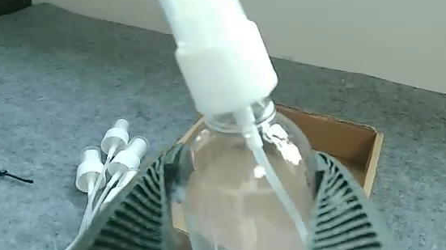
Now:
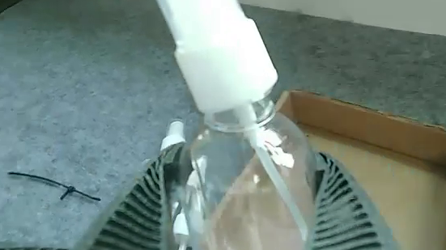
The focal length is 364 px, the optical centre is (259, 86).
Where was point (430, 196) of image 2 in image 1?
hidden
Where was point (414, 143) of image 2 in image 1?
[332, 141]
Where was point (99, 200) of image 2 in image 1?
[32, 182]
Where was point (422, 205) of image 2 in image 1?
hidden
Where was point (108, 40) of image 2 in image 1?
[64, 58]
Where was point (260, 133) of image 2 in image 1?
moved
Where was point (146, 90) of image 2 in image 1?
[96, 98]
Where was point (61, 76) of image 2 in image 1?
[12, 83]
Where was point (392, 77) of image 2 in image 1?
[320, 100]
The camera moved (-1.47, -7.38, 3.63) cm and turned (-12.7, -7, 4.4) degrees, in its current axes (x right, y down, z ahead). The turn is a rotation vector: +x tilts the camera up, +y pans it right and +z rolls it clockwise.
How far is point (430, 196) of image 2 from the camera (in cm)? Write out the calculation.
In image 1: hidden, so can't triangulate
Depth ≈ 27.2 cm
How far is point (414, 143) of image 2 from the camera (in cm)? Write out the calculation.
In image 1: (332, 141)
Lens distortion: small
Corrected for the turn = (332, 141) rotated by (12.7, 7, -4.4) degrees = (380, 53)
Shift in y = 53 - 143 = -90 px
Pixels from centre = 53 - 86 = -33 px
Depth = (focal length × move down - pixels from centre × move ahead) / shift = (364 × (-7.38) - (-33) × 3.63) / (-90) = (-2686.32 - (-119.79)) / (-90) = -2566.53 / (-90) = 28.5 cm
